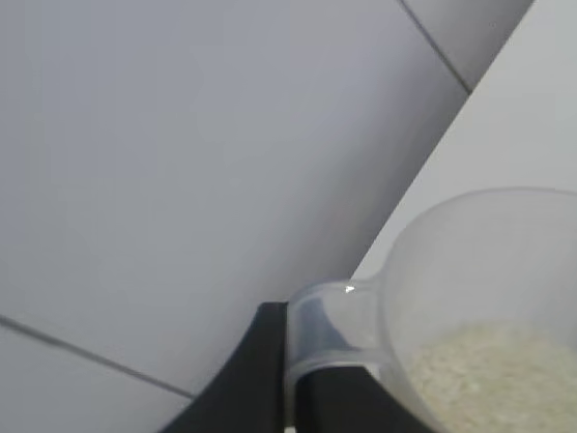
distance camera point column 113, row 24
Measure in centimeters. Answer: It's 35.2 centimeters away.
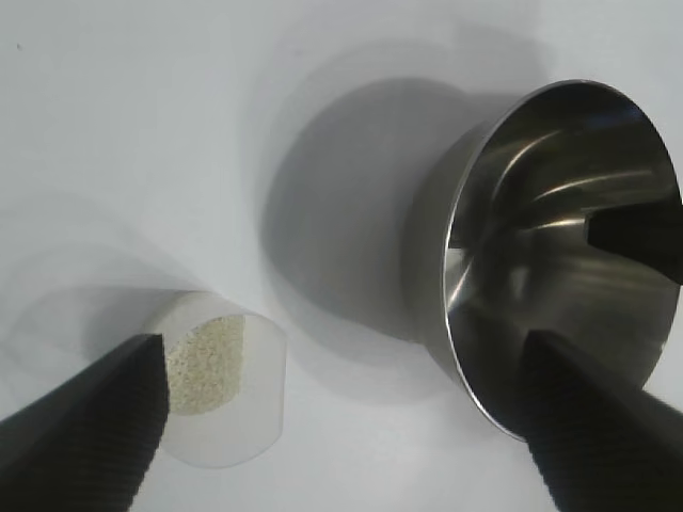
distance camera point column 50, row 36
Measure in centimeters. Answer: It's 27.5 centimeters away.
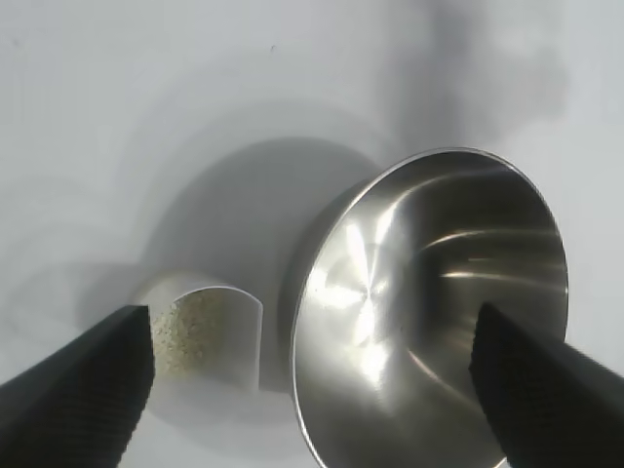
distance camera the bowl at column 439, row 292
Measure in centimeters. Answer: It's 37.9 centimeters away.
